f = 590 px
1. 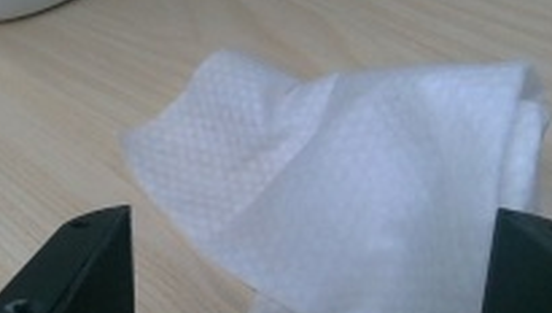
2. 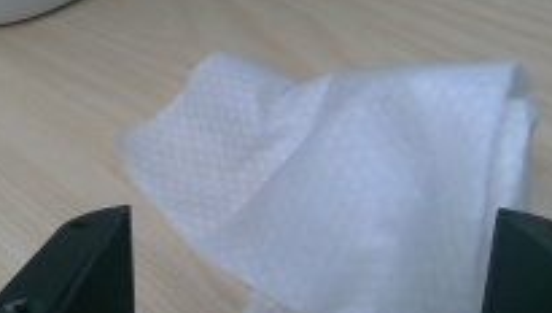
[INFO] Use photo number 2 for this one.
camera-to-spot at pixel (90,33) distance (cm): 21.8
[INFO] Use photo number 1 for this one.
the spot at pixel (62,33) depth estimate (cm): 21.6
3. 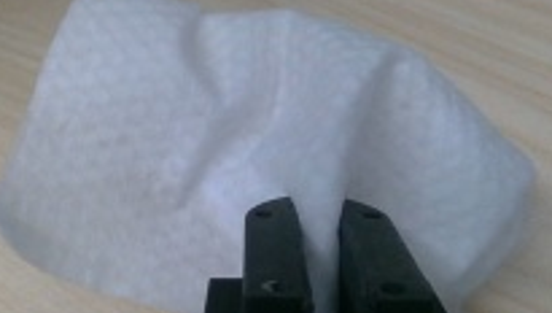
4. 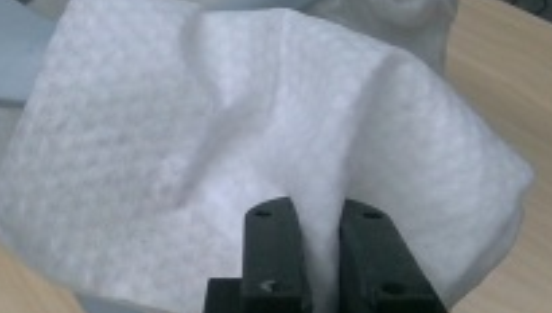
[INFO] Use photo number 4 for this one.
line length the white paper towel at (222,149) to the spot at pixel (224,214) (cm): 1.4
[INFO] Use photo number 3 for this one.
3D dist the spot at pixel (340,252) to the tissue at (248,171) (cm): 2.9
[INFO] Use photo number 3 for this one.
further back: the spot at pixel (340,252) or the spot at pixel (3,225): spot at pixel (3,225)
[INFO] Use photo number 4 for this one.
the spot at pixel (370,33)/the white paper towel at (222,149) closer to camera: white paper towel at (222,149)
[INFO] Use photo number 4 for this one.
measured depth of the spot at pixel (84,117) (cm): 11.4
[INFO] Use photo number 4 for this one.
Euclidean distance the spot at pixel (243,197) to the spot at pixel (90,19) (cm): 4.8
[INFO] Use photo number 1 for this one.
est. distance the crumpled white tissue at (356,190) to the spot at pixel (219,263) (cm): 4.1
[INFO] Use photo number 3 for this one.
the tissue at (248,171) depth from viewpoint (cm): 11.0
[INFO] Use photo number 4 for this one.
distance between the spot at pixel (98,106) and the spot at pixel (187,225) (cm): 2.9
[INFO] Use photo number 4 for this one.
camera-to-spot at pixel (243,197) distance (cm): 11.9
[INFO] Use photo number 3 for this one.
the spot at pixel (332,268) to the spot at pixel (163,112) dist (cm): 4.9
